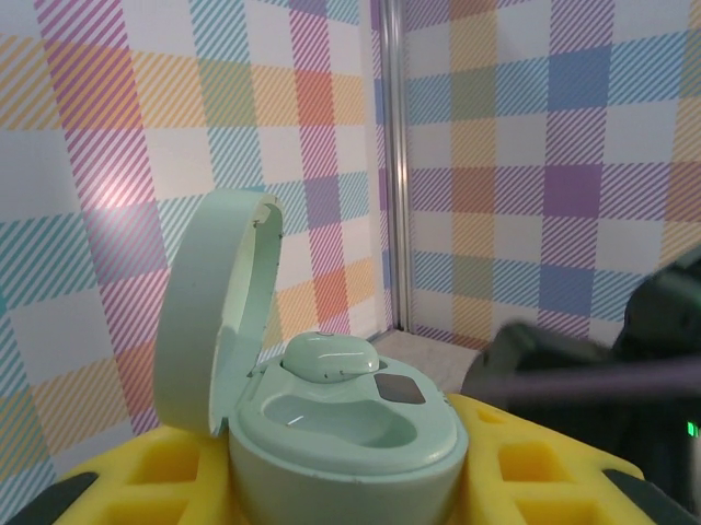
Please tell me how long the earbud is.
1.9 cm
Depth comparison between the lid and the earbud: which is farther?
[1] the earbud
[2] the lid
1
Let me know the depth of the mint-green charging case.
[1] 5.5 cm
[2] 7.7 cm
1
